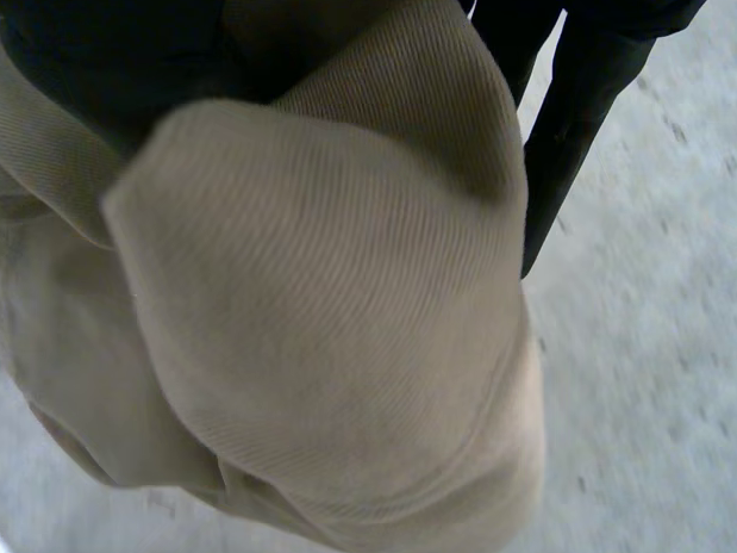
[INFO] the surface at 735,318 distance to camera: 50 centimeters.
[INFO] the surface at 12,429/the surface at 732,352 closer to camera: The surface at 12,429.
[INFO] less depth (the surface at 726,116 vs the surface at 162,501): The surface at 162,501.
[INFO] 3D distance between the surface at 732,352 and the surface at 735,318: 4 centimeters.
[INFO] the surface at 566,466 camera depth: 45 centimeters.
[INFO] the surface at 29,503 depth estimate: 40 centimeters.
